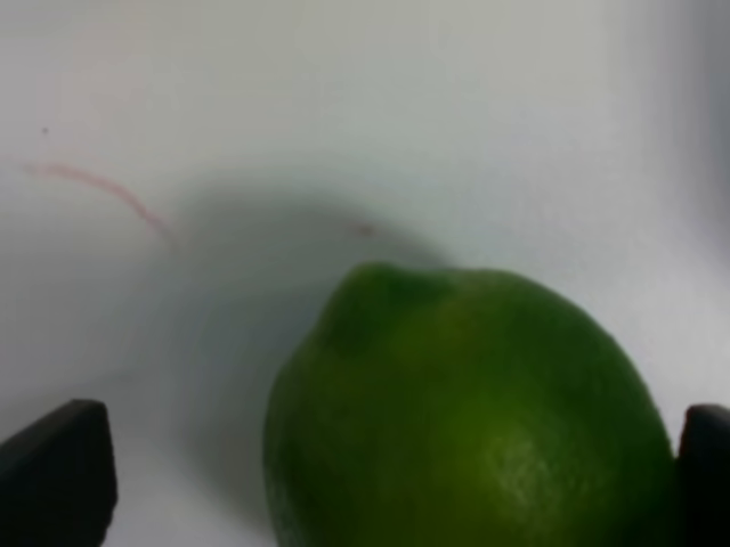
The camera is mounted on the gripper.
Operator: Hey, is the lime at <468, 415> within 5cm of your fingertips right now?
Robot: Yes
